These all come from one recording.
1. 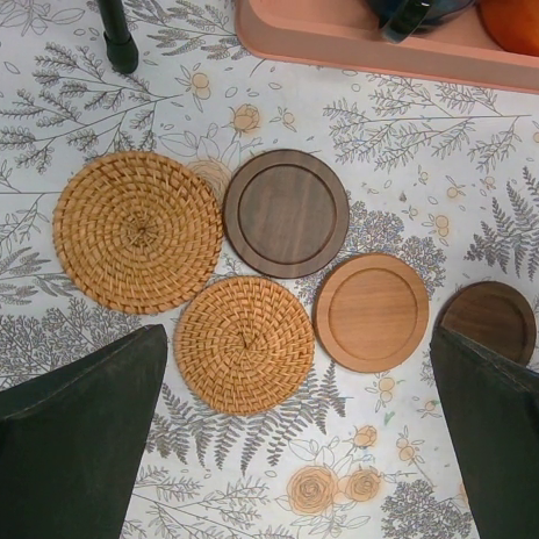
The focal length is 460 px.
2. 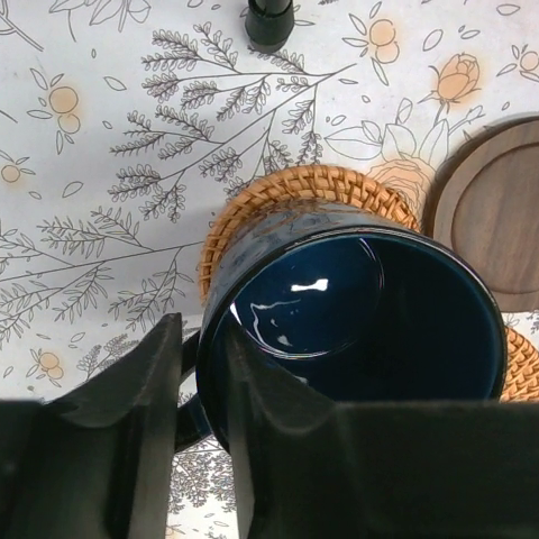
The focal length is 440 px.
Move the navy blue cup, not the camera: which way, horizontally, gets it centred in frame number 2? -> left
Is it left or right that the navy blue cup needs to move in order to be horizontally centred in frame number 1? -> left
